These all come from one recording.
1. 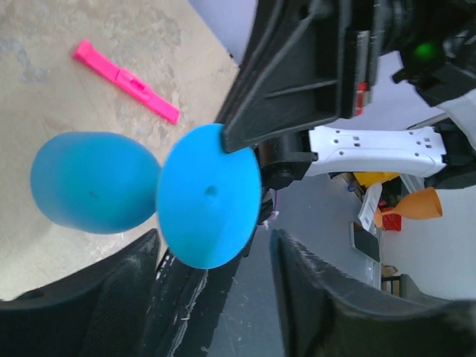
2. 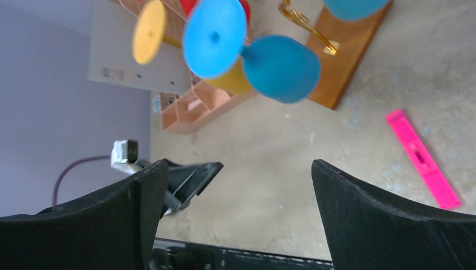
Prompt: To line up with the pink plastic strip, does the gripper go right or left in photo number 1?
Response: left

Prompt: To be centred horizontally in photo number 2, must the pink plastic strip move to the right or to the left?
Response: left

